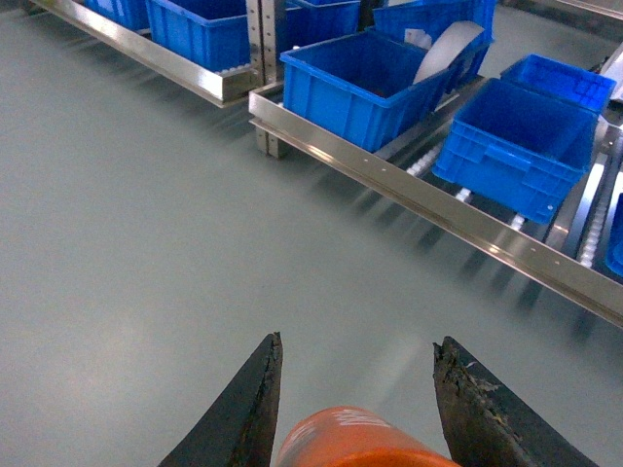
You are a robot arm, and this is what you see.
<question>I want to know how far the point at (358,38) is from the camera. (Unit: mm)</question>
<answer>about 1326mm</answer>
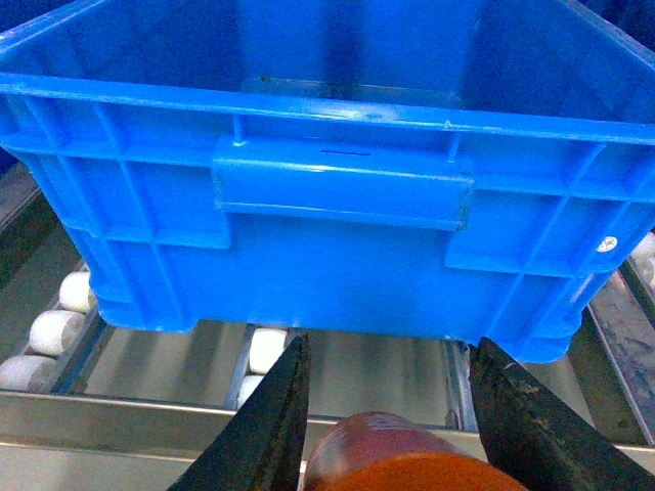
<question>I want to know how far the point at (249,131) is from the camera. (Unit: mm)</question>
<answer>about 159mm</answer>
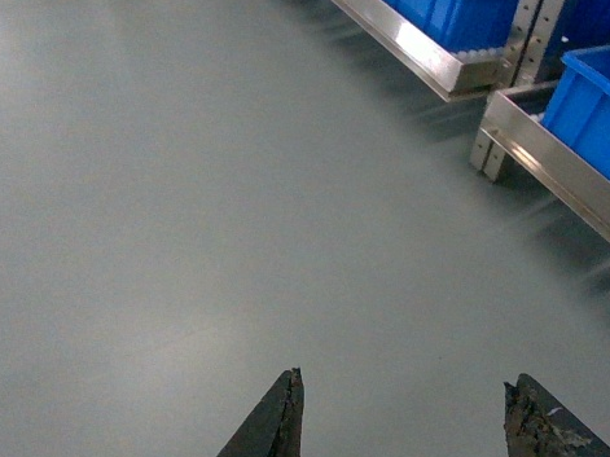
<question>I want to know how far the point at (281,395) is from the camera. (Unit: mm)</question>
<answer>about 90mm</answer>
